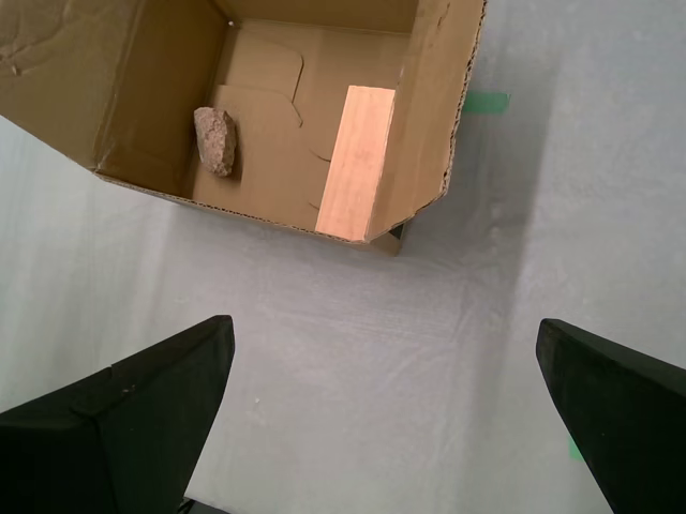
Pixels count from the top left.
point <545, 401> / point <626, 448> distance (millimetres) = 268
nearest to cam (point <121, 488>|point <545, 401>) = point <121, 488>
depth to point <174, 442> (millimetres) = 78
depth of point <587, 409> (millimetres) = 87
